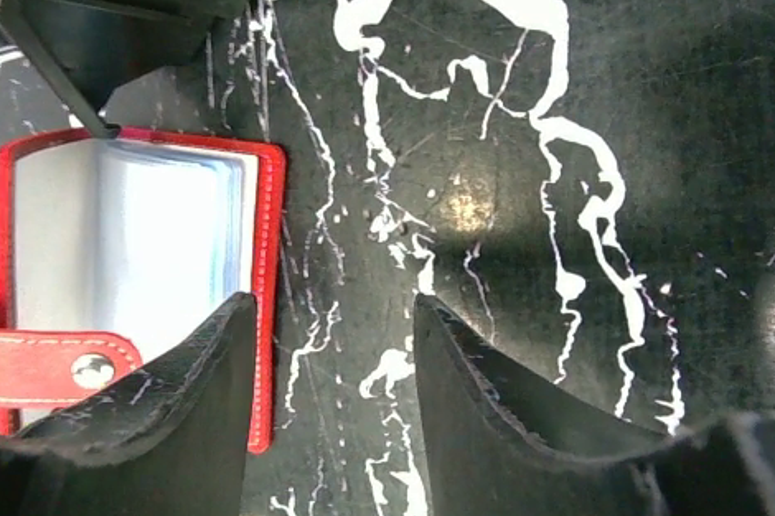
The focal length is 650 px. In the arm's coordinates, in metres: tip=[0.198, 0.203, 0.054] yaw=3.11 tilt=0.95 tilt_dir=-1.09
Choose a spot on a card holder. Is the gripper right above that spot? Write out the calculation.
Card holder: at (127, 233)
Where the gripper would land: (419, 289)
Error right in the image ≈ -0.093 m
Error up in the image ≈ 0.014 m
Image right, in the arm's axes = (cos(yaw), sin(yaw)) = (cos(3.11), sin(3.11)) = (-1.000, 0.032)
Image up, in the arm's axes = (-sin(yaw), cos(yaw)) = (-0.032, -1.000)
Move = error right · image right + error up · image up = -0.093 · (-1.000, 0.032) + 0.014 · (-0.032, -1.000) = (0.093, -0.017) m
New position = tip + move = (0.198, 0.203) + (0.093, -0.017) = (0.291, 0.186) m
Distance to move = √(0.093² + (-0.017)²) = 0.095 m
Lined up (within 0.02 m)? 0.095 ≥ 0.02, so no
